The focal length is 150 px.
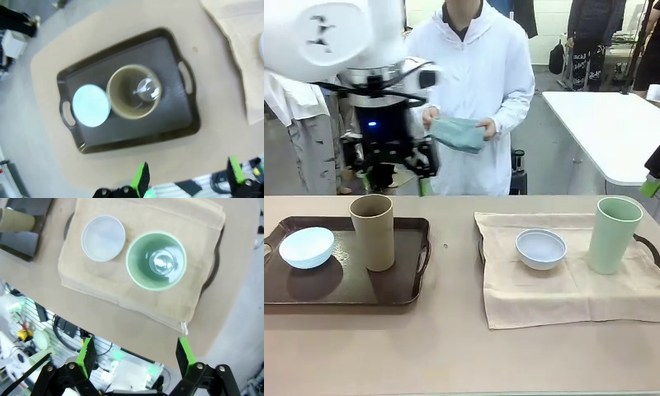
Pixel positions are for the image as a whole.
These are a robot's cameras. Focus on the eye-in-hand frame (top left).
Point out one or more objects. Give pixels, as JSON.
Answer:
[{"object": "tan-brown tumbler", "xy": [133, 91]}, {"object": "pale blue bowl", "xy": [91, 105]}, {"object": "dark brown tray", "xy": [173, 119]}]

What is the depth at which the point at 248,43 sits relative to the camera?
0.294m

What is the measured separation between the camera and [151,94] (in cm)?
40.4

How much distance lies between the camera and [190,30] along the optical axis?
36.7 centimetres

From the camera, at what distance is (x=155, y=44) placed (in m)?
0.378

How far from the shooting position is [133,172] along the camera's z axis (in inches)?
17.93

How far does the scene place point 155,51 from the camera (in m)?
0.382

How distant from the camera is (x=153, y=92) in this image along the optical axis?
0.402m
